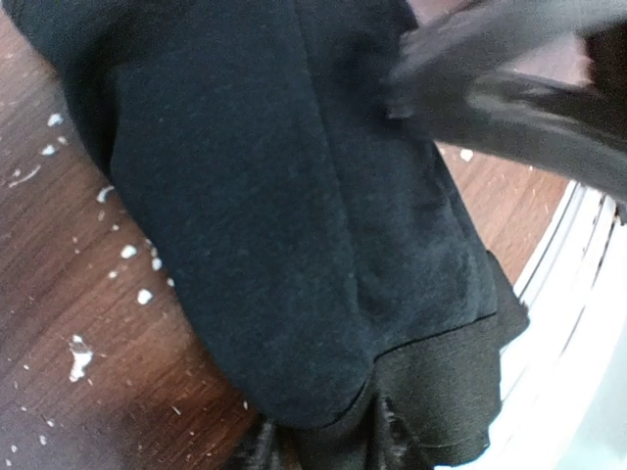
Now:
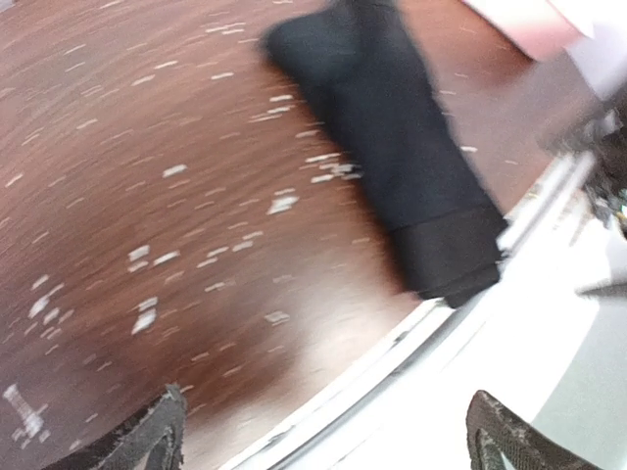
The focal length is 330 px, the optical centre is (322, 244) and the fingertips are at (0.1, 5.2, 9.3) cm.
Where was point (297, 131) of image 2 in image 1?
[78, 197]
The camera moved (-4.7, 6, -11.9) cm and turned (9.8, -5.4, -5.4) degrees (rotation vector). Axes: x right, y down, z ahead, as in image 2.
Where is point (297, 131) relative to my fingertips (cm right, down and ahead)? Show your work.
Match in image 1: (78, 197)
Lens distortion: too large to triangulate
Depth by eye ≈ 19.9 cm
Right of the camera ≈ -1.6 cm
Down from the camera ≈ -7.1 cm
Offset = (right, down, depth) - fingertips = (-1.6, -7.1, 19.9) - (0.1, 5.2, 9.3) = (-1.7, -12.3, 10.6) cm
Would closing now pinch that exact spot? no
